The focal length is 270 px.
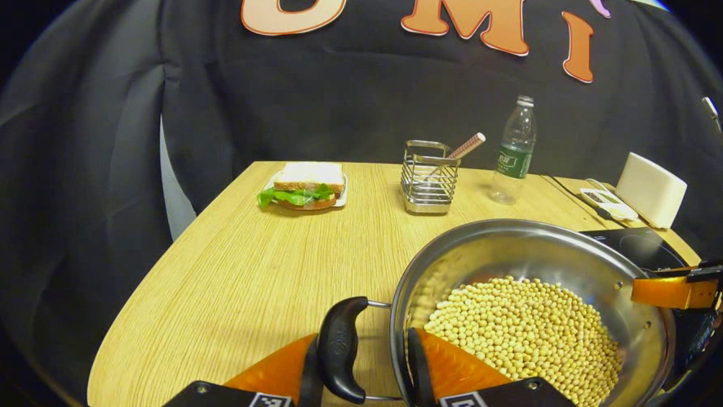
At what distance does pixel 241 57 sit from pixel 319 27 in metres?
0.22

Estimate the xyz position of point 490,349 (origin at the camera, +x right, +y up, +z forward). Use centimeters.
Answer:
(10.4, -13.1, 15.9)

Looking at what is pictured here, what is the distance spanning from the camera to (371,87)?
57.5 centimetres

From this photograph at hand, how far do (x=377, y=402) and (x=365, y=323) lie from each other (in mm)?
87

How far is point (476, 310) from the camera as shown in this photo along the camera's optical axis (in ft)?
0.65

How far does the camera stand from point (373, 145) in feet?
2.16

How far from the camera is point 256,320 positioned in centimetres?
20.2

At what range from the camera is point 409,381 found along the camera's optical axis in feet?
0.30

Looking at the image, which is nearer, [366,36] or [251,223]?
[251,223]

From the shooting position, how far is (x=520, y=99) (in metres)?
0.37

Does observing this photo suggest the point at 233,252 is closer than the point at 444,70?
Yes

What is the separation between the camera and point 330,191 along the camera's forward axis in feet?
1.25

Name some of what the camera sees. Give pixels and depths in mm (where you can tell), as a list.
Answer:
- plate (343,198): 414 mm
- wire caddy (428,176)
- steel pot (494,253): 229 mm

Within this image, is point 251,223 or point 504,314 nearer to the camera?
point 504,314

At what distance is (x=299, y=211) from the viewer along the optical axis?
0.39 metres

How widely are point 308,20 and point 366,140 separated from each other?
387mm

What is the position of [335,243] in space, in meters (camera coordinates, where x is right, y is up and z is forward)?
(-0.032, -0.057, 0.324)

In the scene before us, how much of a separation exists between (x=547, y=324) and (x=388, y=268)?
0.618 feet
